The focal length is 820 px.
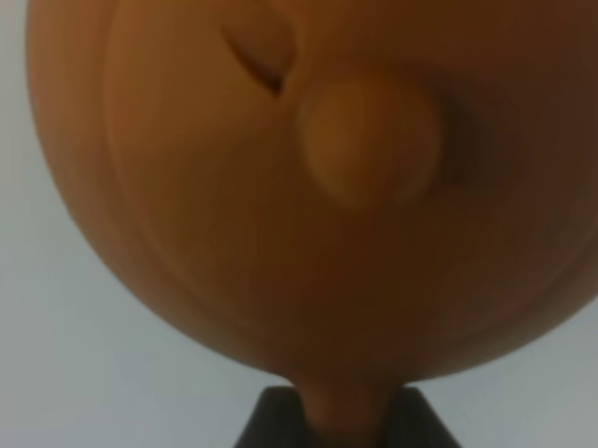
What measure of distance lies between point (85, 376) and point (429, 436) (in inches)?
7.49

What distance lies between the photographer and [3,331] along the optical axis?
0.841 ft

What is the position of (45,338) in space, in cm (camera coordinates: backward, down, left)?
(-26.1, 3.5, 7.8)

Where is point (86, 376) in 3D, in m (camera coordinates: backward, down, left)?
(-0.270, 0.049, 0.068)

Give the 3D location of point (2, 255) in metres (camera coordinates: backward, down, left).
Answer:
(-0.246, 0.009, 0.086)

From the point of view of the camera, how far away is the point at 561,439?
27.5 cm

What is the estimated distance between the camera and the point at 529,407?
271mm

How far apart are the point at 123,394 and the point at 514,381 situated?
0.127 metres

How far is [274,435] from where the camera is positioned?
10.2 centimetres

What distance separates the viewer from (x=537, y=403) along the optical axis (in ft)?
0.887

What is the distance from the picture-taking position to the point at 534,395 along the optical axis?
0.883 ft

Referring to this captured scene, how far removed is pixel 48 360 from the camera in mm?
264

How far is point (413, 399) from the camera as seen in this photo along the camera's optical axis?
11.1 cm

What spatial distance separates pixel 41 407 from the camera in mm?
271
